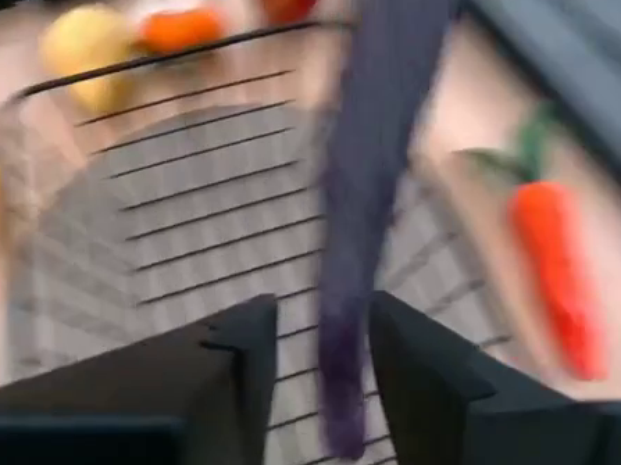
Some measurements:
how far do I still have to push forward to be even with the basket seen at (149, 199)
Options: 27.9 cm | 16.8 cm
27.9 cm
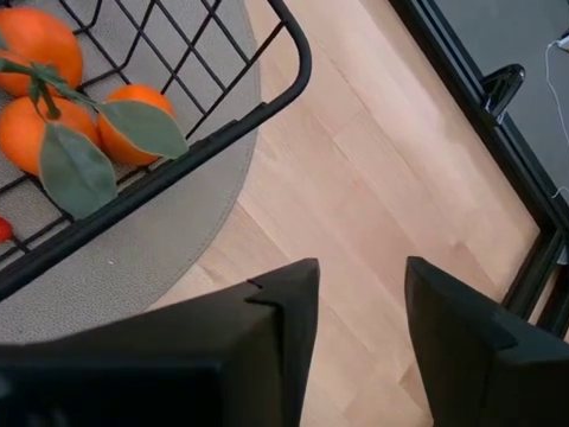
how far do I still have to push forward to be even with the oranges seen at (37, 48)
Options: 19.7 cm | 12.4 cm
12.4 cm
